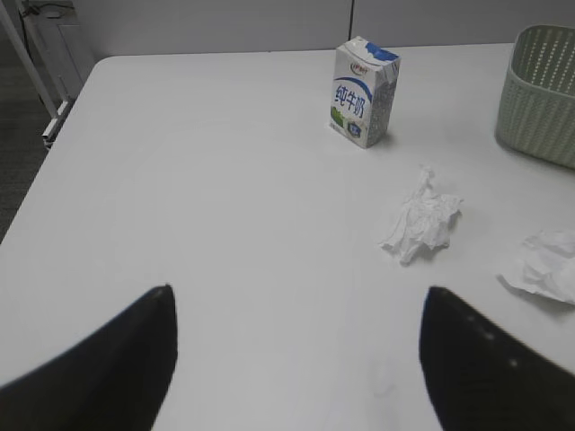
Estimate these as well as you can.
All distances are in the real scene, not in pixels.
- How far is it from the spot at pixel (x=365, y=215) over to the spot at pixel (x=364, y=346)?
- About 5.5 inches.
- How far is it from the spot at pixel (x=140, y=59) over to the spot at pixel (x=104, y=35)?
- About 2.3 inches.
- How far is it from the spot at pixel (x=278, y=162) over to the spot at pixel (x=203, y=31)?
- About 10.7 inches.
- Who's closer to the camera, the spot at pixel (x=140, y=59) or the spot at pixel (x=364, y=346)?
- The spot at pixel (x=364, y=346).
